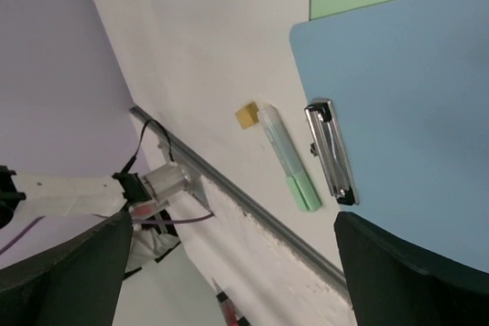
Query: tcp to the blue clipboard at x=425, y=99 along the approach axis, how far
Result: 87 mm
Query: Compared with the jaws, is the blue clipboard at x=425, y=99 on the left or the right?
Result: Right
